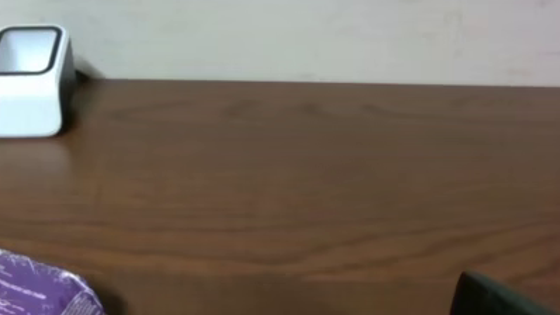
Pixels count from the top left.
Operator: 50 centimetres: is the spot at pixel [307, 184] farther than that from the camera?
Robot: Nope.
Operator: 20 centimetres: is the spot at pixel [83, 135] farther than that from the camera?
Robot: Yep.
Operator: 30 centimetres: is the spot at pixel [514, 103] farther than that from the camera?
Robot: Yep.
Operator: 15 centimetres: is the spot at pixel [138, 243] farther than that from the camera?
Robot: Yep.
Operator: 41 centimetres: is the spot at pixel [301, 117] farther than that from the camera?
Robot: Yep.
